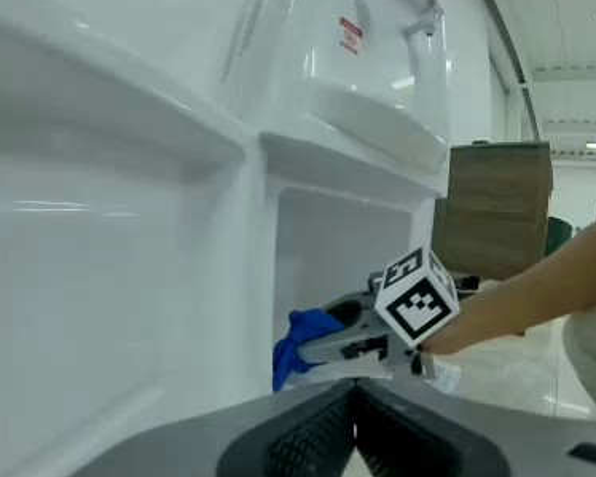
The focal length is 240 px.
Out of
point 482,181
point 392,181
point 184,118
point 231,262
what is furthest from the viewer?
point 482,181

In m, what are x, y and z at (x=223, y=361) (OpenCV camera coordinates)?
(-0.062, 0.095, 0.178)

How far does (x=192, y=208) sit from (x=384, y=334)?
0.211 meters

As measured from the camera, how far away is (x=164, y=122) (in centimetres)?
11.9

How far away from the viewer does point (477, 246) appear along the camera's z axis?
801 mm

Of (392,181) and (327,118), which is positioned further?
(392,181)

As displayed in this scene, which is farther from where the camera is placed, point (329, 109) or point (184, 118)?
point (329, 109)

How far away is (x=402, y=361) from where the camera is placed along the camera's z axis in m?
0.223

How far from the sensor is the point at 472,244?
81.9cm

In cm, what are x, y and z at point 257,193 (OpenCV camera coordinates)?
(-3.2, -3.5, 19.3)

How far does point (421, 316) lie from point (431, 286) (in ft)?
0.108

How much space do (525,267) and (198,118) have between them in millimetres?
1037

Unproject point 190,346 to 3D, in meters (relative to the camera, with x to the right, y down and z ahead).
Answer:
(-0.082, 0.078, 0.165)

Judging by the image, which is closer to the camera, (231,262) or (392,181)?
(231,262)

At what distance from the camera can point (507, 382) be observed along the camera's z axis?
0.363m

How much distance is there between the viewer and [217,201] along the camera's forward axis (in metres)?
0.171

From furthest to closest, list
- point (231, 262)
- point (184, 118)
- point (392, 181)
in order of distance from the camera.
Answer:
point (392, 181) → point (231, 262) → point (184, 118)

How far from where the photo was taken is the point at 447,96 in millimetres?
316

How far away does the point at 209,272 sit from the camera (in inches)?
6.78

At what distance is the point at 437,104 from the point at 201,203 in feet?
1.209

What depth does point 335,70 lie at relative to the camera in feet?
0.770

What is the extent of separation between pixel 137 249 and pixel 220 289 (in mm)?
64

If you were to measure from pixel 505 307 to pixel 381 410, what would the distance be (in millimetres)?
221
